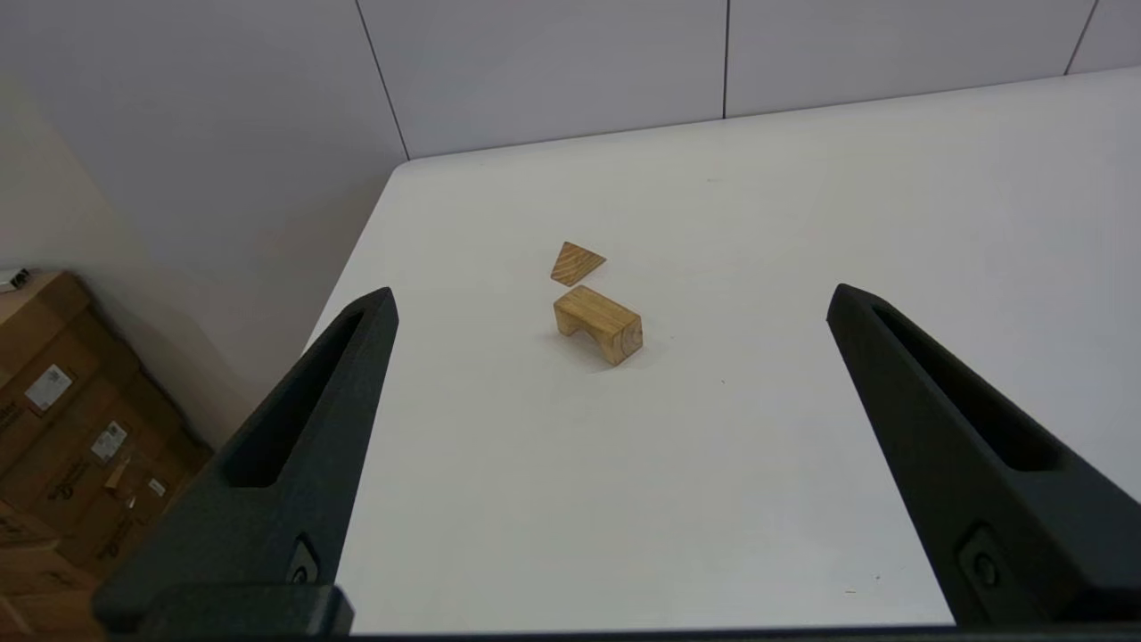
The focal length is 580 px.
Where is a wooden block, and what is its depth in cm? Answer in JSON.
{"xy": [588, 313], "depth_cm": 40.6}
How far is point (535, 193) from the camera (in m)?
0.614
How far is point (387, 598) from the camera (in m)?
0.299
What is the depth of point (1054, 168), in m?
0.533
